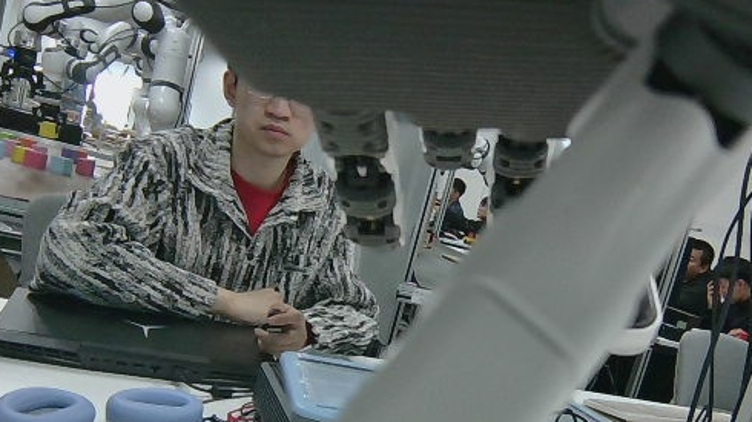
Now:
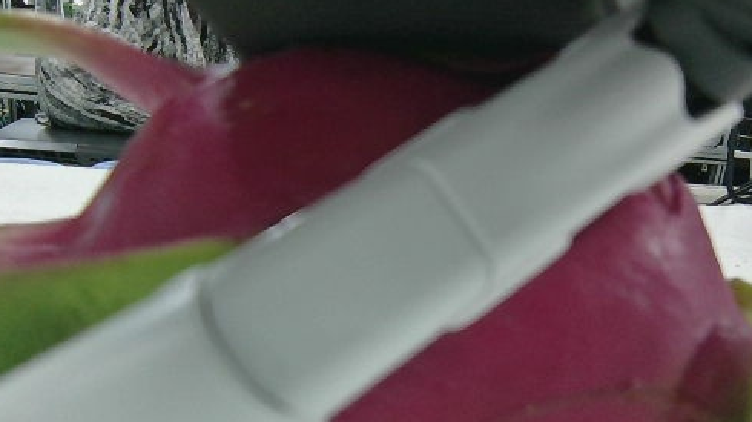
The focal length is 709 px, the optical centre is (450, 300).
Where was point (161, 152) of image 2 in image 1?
out of view
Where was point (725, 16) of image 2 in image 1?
on the gripper
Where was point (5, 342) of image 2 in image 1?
out of view
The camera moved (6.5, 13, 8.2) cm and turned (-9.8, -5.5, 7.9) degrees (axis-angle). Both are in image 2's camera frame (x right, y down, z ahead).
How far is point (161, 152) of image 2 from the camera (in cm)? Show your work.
Same point in image 1: out of view, so can't triangulate
Depth: about 9.5 cm
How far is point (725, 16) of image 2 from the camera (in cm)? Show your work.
Same point in image 1: it moves with the camera, so can't triangulate
Depth: about 6.8 cm
